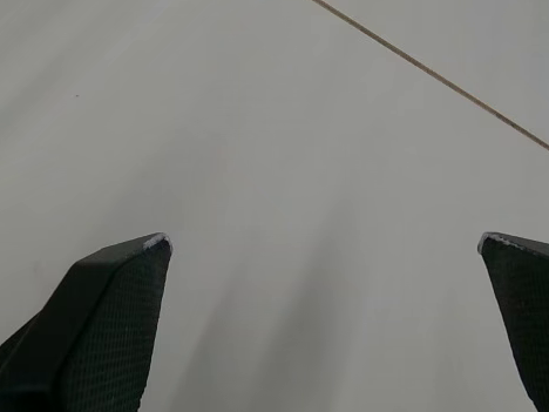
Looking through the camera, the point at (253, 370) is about 6 inches away.
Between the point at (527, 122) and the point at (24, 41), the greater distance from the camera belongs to the point at (527, 122).
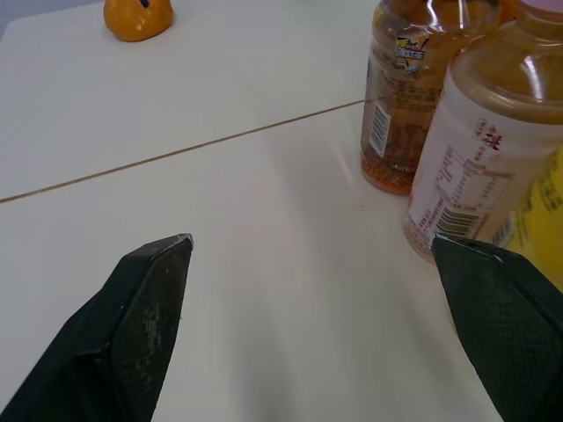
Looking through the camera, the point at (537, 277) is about 3 inches away.
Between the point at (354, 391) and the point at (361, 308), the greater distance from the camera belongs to the point at (361, 308).
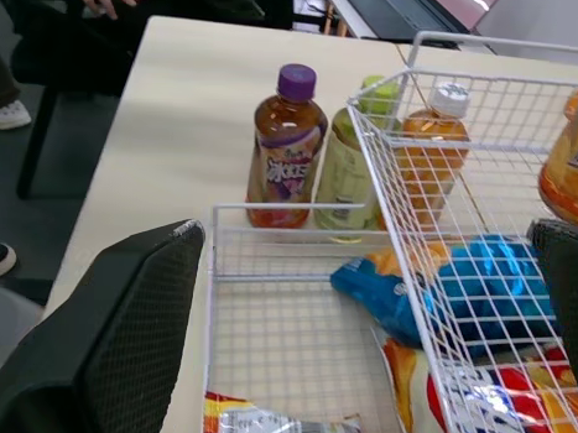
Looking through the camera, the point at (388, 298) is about 12 inches away.
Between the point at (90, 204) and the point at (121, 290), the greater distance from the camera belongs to the point at (90, 204).
